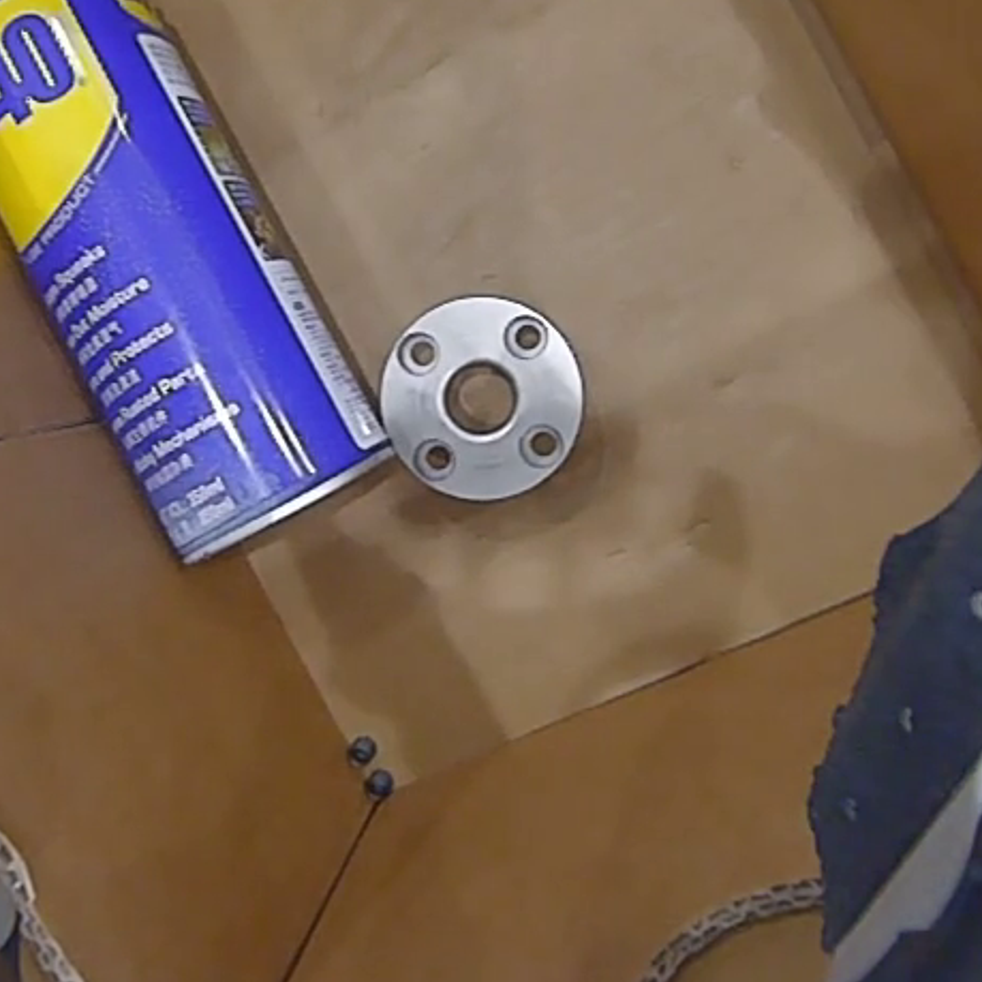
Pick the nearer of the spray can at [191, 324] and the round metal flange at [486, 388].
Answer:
the spray can
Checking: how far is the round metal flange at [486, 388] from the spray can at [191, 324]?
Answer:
89 mm
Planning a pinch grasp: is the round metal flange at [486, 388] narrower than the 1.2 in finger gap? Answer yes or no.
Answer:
no
